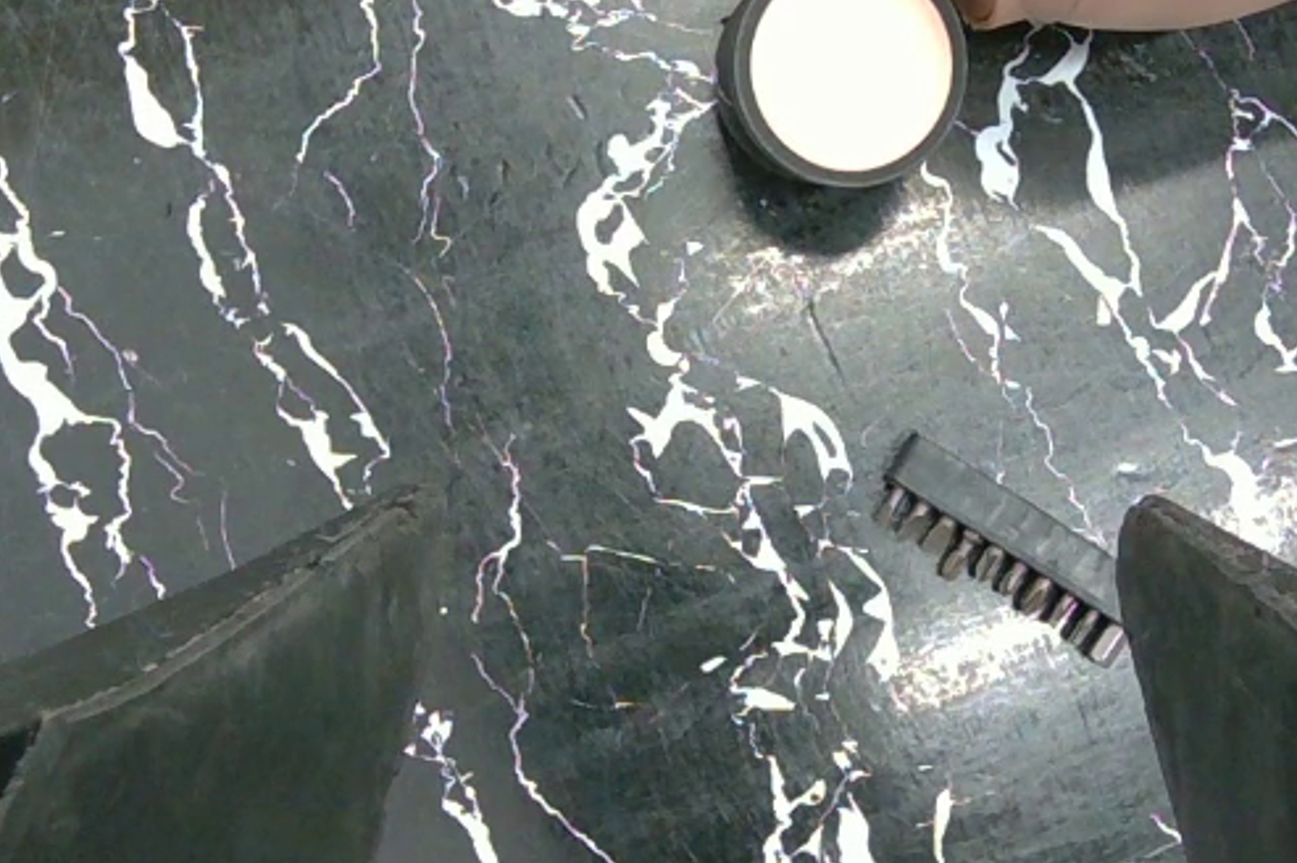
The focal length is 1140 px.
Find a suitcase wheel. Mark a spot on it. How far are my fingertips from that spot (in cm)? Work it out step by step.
Where the fingertips would meet: at (776, 515), depth ~ 14.9 cm
Suitcase wheel: at (843, 53), depth ~ 25.4 cm
Forward = object depth - fingertip depth = 25.4 - 14.9 = 10.5 cm
Right of the fingertips ~ 1.3 cm
Down from the fingertips ~ -9.0 cm
Straight-line distance = sqrt(forward**2 + right**2 + down**2) = sqrt(10.5**2 + 1.3**2 + (-9.0)**2) = 13.9 cm
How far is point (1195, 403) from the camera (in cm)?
30.6
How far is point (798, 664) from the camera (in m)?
0.295
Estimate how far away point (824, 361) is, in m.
0.302
